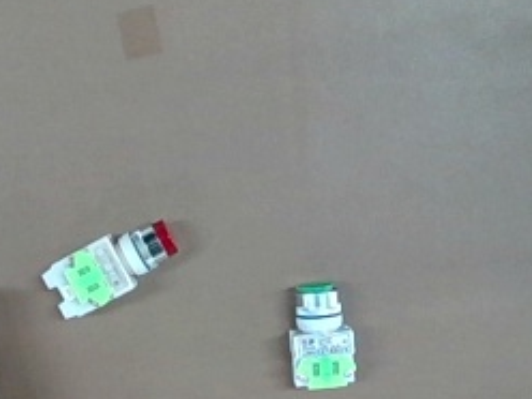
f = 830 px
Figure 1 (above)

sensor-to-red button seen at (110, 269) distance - 51.0 centimeters
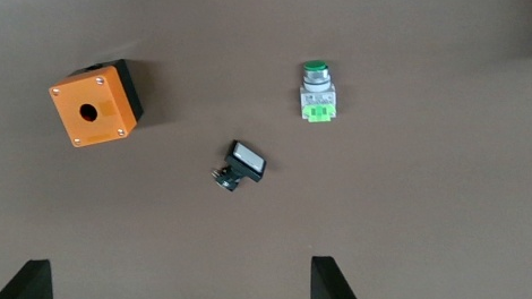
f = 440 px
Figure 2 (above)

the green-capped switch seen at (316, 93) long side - 6.8 centimeters
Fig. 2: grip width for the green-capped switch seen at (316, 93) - 3.8 centimeters
